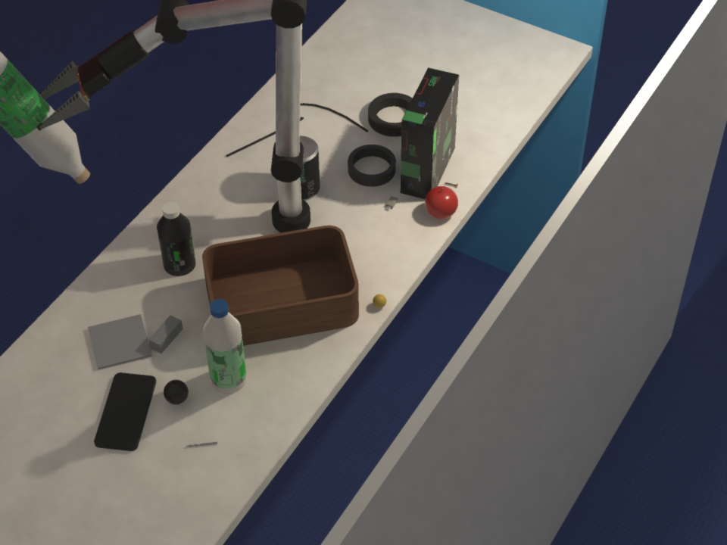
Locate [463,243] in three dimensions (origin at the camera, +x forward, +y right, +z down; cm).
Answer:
(369.2, 26.7, -7.8)

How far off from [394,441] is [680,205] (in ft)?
4.270

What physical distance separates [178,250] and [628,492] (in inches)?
51.37

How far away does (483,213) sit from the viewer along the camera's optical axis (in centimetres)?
356.7

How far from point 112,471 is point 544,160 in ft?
4.777

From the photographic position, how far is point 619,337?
2.857 m

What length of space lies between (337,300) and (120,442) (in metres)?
0.446

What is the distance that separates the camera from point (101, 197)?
386.7cm

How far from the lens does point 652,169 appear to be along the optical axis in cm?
247.6

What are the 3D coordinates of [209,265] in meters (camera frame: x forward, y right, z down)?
(2.532, -0.281, -0.013)

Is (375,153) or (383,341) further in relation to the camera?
(383,341)

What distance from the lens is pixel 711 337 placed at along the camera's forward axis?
3.527m

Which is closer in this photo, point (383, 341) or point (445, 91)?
point (445, 91)

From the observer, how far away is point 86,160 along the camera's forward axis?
3967 millimetres

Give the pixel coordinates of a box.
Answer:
[429, 132]

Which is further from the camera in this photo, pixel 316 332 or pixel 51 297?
pixel 51 297

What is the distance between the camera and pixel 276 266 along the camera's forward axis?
2.587m

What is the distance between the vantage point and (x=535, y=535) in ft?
9.546
